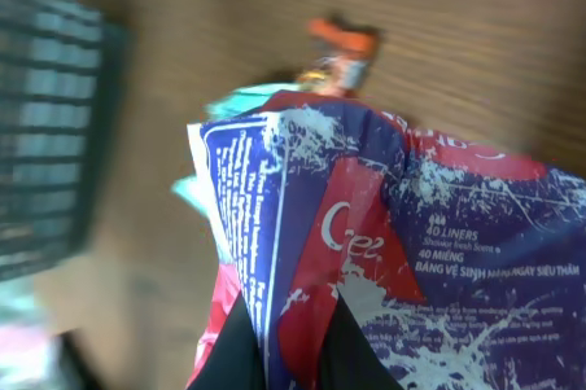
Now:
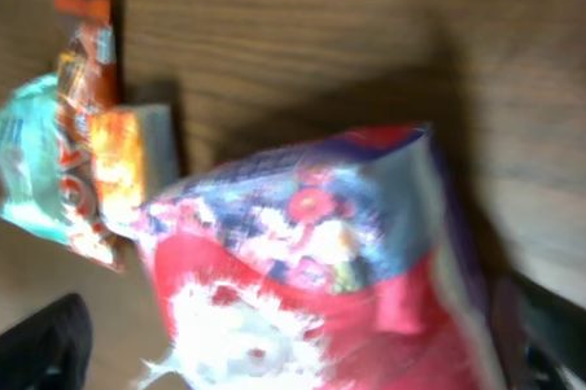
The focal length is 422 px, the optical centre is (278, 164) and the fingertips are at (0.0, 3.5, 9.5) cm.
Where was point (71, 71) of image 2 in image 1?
[314, 87]
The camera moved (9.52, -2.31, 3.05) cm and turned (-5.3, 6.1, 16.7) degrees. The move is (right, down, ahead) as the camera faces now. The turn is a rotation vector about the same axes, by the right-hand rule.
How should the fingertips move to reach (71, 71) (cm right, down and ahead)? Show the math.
Same point in image 1: (314, 87)
Lens distortion: small
Corrected for the turn = (314, 87) rotated by (5.3, -6.1, -16.7) degrees = (240, 46)
Shift in x = 240 - 71 = 169 px
Pixels from centre = 240 - 278 = -38 px
Depth = (focal length · move right - pixels from centre · move ahead) / shift = (422 · 9.52 - (-38) · 3.05) / 169 = (4017.44 - (-115.9)) / 169 = 4133.34 / 169 = 24.5 cm
Right of the camera = (x - centre x) · depth / focal length = (71 - 278) · 24.5 / 422 = -12.0 cm
Down from the camera = (y - centre y) · depth / focal length = (71 - 164) · 24.5 / 422 = -5.4 cm
From the fingertips = (right, down, depth) - fingertips = (-12.0, -5.4, 24.5) - (0.0, 3.5, 9.5) = (-12.0, -8.9, 15.0) cm
Between the fingers? no
